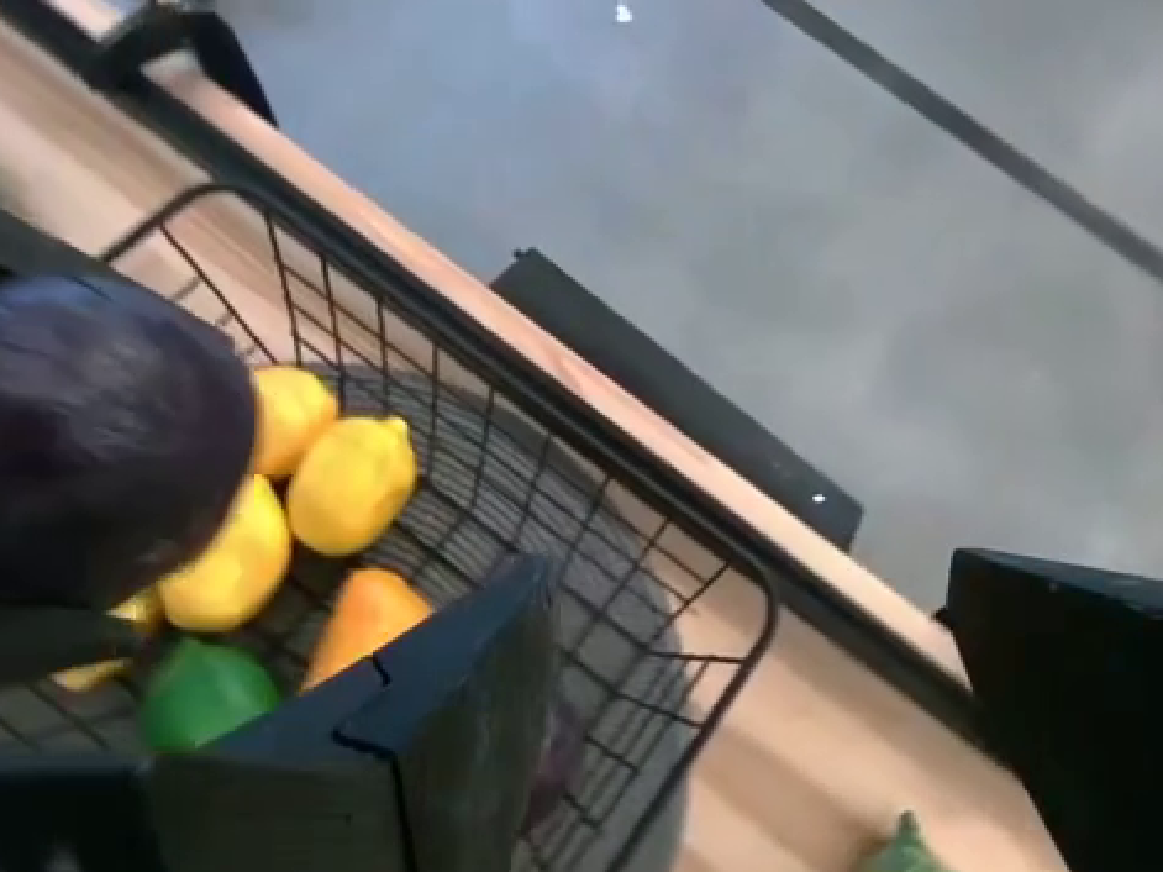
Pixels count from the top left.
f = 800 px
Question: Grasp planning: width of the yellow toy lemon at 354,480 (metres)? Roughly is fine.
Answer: About 0.05 m, judging by the image.

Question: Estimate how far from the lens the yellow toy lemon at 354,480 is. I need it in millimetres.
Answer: Roughly 361 mm from the viewpoint.

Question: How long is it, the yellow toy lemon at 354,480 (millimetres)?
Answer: 70 mm or so.

